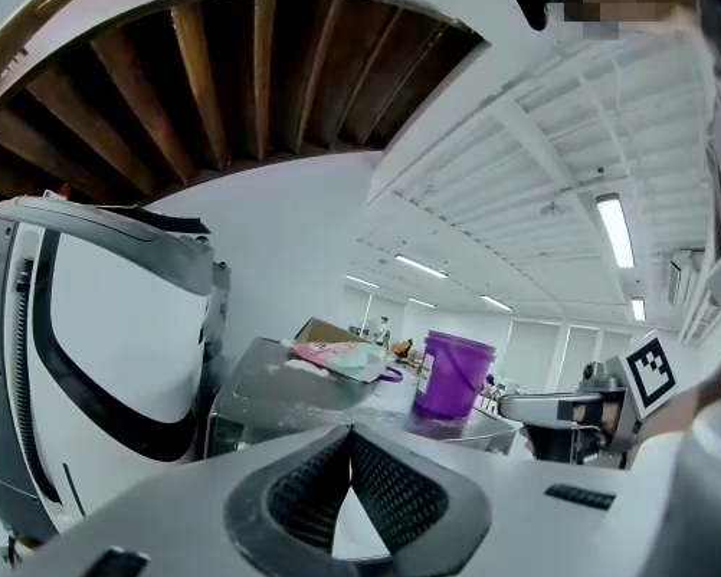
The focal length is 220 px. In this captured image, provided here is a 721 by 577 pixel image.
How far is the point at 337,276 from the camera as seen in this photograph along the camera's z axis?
168.5 cm

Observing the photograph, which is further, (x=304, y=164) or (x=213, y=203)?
(x=304, y=164)

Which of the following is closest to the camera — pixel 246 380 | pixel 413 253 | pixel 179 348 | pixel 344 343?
pixel 246 380

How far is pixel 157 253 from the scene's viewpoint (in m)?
0.302

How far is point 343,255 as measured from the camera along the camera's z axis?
1.709 m

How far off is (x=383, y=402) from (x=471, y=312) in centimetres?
666.4

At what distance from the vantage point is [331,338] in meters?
1.113

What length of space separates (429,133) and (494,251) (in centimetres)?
237.1

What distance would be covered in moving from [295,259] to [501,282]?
4.048 m

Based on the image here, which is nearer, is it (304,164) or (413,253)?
(304,164)

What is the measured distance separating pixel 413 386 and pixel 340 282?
1.200 meters

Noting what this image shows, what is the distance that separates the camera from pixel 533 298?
4.156 m

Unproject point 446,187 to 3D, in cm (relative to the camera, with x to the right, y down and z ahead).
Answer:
(92.6, -109.4, 221.6)

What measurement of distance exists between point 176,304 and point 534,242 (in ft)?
11.312

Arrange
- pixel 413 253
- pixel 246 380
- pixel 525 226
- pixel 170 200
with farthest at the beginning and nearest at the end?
pixel 413 253 > pixel 525 226 > pixel 170 200 > pixel 246 380

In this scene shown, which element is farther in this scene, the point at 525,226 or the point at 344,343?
the point at 525,226

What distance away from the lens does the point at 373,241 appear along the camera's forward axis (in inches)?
158.28

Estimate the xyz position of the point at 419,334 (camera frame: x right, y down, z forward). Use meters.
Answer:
(1.874, 1.427, 6.662)

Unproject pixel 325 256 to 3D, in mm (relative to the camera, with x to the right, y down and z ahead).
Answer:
(-260, -244, 1644)

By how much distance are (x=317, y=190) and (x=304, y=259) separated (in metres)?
0.557

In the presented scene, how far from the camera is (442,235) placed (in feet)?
10.239

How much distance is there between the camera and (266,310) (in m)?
1.437

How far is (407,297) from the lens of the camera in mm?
6204
